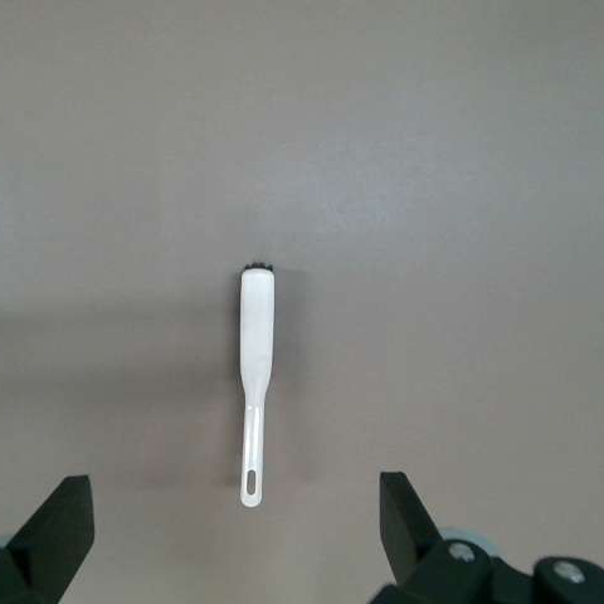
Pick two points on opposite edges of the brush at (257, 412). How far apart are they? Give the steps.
Physical span ≈ 28.1 cm
Endpoints: (257, 267), (257, 505)
Apparent span = 505 − 267 = 238 px
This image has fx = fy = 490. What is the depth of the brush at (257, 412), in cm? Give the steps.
Depth = focal length × physical span / apparent span = 490 × 28.1 / 238 = 57.9 cm
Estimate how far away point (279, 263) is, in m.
0.60
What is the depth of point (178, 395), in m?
0.63
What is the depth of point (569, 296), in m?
0.61
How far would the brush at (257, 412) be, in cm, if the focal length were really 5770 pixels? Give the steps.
Depth = focal length × physical span / apparent span = 5770 × 28.1 / 238 = 681.2 cm
